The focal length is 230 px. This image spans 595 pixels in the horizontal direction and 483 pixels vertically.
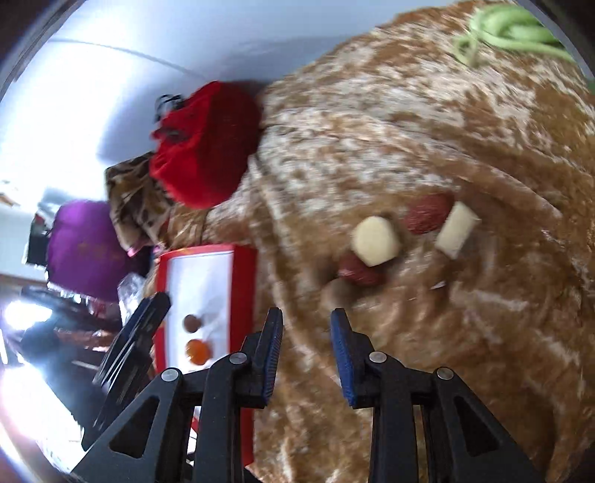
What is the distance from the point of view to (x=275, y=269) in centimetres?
18.2

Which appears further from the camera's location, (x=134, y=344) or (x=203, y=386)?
(x=134, y=344)

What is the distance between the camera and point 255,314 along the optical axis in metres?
0.204

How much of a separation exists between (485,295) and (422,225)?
53 millimetres

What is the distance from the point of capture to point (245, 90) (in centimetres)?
25.5

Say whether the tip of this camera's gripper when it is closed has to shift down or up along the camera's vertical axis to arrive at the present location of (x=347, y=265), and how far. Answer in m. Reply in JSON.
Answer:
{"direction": "up", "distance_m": 0.030}

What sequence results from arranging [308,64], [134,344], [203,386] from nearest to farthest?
1. [203,386]
2. [134,344]
3. [308,64]

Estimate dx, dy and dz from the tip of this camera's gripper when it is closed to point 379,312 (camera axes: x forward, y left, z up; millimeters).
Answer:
(8, -47, 0)

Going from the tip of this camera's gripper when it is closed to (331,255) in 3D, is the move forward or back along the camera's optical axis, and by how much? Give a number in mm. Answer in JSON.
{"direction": "forward", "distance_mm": 32}

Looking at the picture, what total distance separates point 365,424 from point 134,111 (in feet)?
1.692

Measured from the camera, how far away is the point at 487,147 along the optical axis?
87mm

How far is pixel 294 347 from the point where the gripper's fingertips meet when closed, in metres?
0.058

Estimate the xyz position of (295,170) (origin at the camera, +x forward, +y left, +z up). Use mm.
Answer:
(185, 7, 72)

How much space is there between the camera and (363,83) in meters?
0.146

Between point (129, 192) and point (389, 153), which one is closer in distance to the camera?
point (389, 153)

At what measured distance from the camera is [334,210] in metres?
0.160

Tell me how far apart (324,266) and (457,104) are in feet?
0.485

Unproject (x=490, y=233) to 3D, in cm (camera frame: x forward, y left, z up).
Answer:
(9.4, -10.1, 1.2)

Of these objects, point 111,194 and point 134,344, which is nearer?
point 134,344

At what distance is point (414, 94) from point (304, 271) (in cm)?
16.0

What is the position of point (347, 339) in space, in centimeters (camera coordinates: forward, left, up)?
(9.2, -1.9, -3.6)

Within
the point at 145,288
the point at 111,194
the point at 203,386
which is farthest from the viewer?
the point at 145,288

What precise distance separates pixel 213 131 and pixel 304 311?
0.634 feet

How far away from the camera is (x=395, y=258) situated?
0.132 metres

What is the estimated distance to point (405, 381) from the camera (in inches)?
2.49

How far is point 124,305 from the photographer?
1.516ft

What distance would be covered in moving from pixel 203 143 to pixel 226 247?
0.110 m
